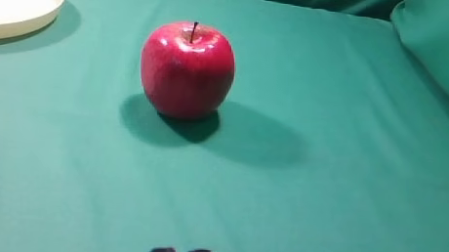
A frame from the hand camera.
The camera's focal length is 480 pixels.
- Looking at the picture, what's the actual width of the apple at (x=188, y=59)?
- 76 mm
